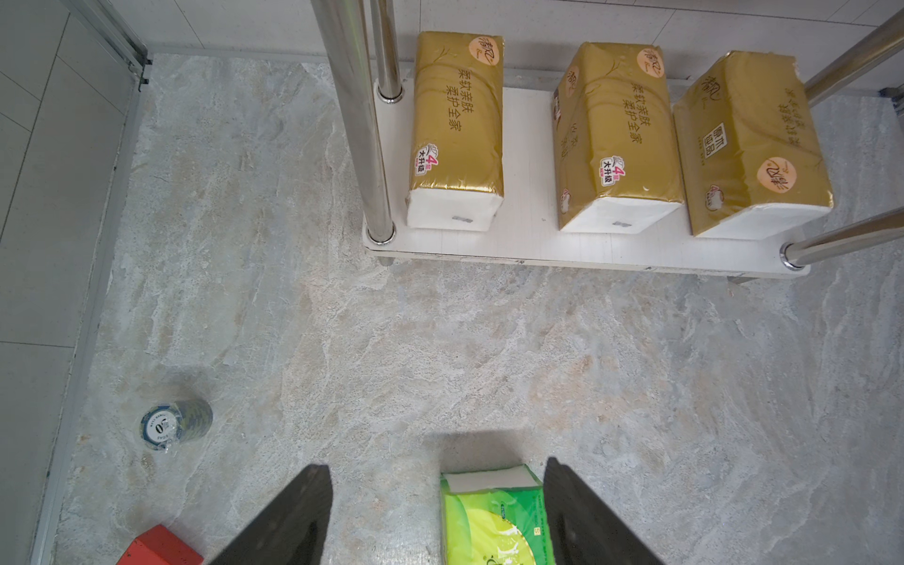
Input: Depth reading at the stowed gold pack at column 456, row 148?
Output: 259 mm
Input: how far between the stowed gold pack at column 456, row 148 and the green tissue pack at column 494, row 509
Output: 291 mm
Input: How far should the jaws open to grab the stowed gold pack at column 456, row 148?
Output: 75 mm
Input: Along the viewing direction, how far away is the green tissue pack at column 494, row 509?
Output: 277 mm
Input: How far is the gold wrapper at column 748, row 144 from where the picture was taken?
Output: 285 mm
